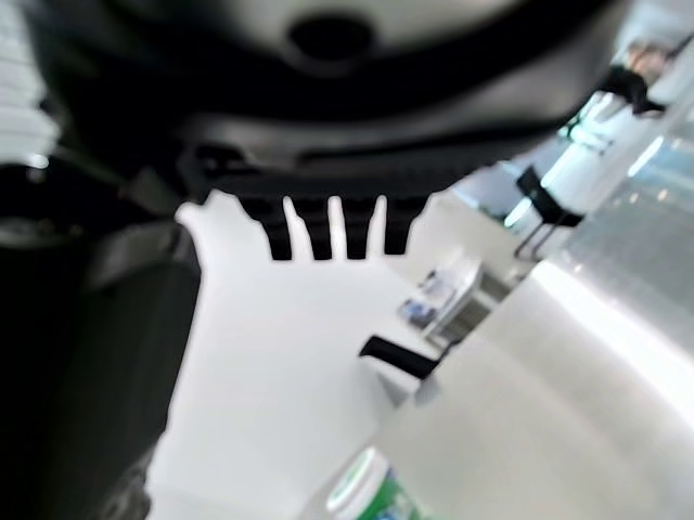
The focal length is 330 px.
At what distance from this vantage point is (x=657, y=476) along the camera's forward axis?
0.418ft

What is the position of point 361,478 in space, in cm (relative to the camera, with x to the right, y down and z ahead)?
(1.2, 15.2, 24.1)

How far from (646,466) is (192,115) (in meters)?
0.20

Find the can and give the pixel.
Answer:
(369, 494)

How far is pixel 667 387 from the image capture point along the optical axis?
152 millimetres

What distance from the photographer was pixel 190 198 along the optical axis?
0.238 ft

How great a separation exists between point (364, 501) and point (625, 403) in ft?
0.57

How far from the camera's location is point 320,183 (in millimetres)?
71

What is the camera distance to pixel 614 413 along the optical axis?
17.2cm

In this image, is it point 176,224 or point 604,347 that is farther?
point 604,347

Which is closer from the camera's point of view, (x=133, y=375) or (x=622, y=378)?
(x=133, y=375)

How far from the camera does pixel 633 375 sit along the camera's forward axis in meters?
0.18

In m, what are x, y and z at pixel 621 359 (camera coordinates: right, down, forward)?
(0.164, 0.052, 0.194)

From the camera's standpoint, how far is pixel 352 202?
10.1cm

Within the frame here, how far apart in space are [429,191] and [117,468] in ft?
0.32

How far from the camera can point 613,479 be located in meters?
0.14

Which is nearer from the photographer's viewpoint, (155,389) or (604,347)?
(155,389)

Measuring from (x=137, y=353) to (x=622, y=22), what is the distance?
10.3 cm
